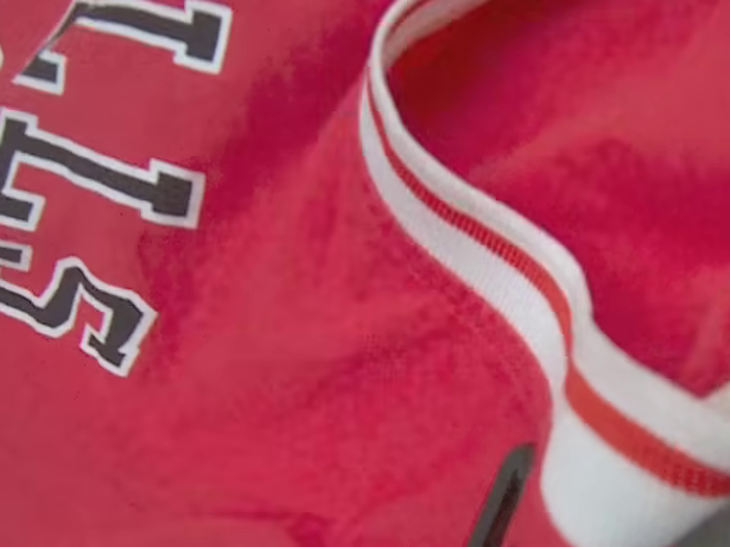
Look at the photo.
Camera-to-garment at (276, 304) range?
=> approximately 13.8 cm
Say the depth of point (414, 116).
=> approximately 12.7 cm
Compare the depth of point (7, 100) and point (613, 159). Which is farther?
=> point (7, 100)
Looking at this photo, what's the depth of point (61, 146)?
=> approximately 16.7 cm
